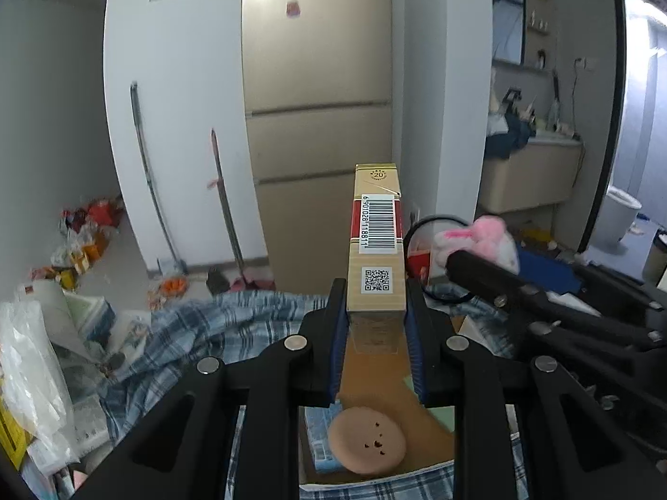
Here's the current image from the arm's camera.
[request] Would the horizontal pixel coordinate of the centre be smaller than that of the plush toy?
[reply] yes
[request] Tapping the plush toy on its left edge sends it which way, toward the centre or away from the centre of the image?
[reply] away from the centre
